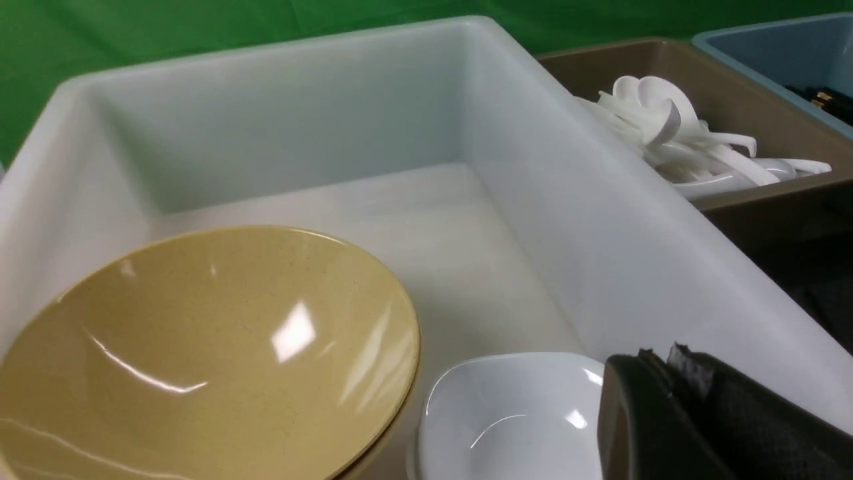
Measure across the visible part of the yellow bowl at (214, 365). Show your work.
True span ≈ 21.9 cm
Edges: (8, 352), (418, 352)
Apparent span = 418 - 8 = 410 px
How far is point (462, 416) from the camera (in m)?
0.368
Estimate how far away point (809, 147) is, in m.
0.511
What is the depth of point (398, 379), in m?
0.320
